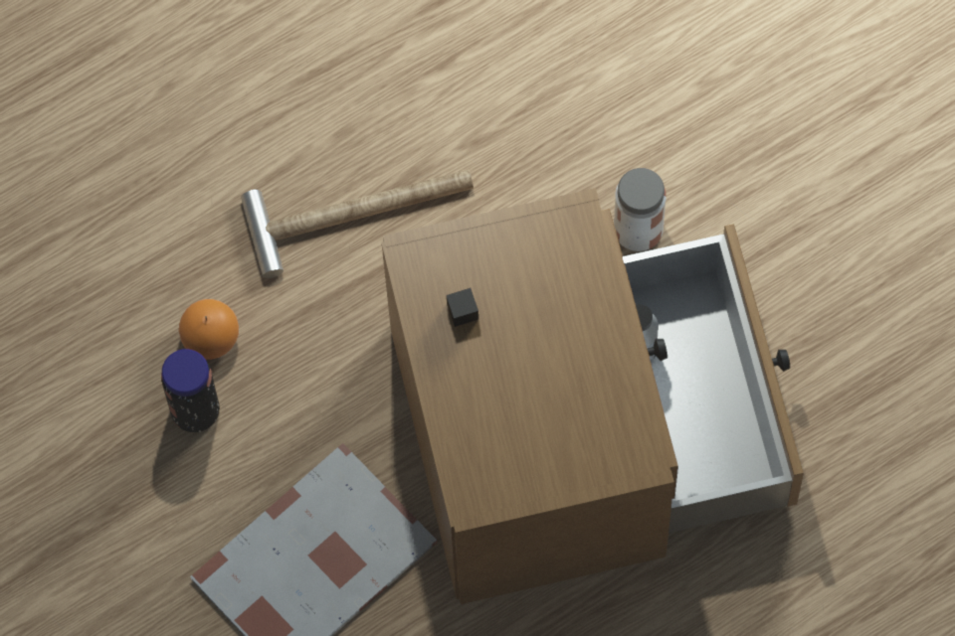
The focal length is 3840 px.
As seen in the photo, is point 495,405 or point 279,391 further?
point 279,391

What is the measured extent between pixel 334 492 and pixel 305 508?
0.040 meters

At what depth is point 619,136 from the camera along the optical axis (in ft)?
15.875

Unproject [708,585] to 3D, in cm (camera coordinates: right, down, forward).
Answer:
(27.9, 32.3, 463.6)

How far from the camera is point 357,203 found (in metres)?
4.786

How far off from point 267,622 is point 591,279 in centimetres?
58.7

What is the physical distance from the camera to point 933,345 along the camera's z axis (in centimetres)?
473.7

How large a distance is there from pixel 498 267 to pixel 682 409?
1.209 ft

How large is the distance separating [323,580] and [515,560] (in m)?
0.263

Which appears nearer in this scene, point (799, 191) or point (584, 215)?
point (584, 215)

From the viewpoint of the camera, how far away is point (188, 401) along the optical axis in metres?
4.598

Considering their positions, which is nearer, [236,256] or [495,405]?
[495,405]

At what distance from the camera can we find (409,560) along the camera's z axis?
464.3 centimetres

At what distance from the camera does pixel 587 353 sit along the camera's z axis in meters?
4.421

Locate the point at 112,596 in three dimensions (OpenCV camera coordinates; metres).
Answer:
(-0.440, 0.337, 4.643)

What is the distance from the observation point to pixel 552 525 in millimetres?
4413

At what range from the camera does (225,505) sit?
468.0cm
